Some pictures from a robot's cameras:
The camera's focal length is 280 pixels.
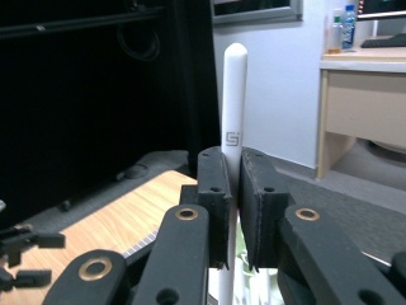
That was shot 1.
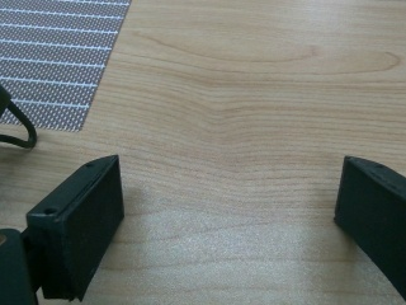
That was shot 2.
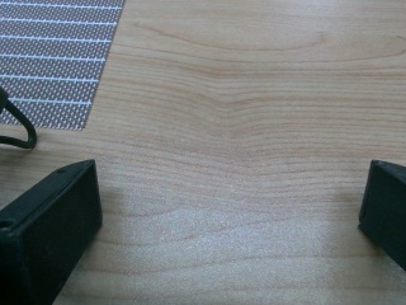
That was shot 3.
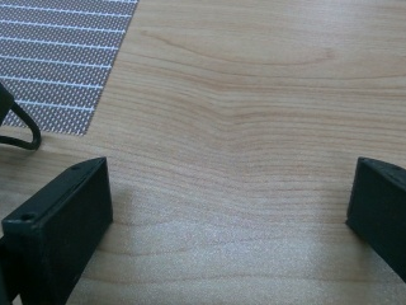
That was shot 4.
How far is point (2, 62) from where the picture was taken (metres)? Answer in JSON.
{"estimate_m": 0.14}
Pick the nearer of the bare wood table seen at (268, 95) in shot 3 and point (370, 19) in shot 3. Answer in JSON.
{"estimate": "bare wood table seen at (268, 95) in shot 3"}
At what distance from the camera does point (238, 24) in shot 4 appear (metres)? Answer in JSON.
{"estimate_m": 0.15}
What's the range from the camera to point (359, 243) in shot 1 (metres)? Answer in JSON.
{"estimate_m": 1.19}
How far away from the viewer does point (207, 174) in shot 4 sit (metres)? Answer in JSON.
{"estimate_m": 0.11}
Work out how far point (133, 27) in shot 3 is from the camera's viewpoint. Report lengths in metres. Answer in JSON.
{"estimate_m": 0.14}
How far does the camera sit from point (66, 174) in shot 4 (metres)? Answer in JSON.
{"estimate_m": 0.08}
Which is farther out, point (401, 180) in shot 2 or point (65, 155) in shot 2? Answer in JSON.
{"estimate": "point (65, 155) in shot 2"}
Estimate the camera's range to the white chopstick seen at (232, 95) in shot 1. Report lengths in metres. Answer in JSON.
{"estimate_m": 0.09}
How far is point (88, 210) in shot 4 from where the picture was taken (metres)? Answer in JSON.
{"estimate_m": 0.07}
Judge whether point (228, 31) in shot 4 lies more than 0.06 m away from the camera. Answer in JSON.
{"estimate": true}
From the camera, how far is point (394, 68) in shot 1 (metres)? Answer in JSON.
{"estimate_m": 1.14}
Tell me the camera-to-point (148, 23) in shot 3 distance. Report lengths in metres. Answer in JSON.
{"estimate_m": 0.14}
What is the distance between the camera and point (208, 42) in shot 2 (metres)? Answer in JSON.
{"estimate_m": 0.15}
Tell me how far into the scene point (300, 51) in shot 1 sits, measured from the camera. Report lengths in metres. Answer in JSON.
{"estimate_m": 1.42}
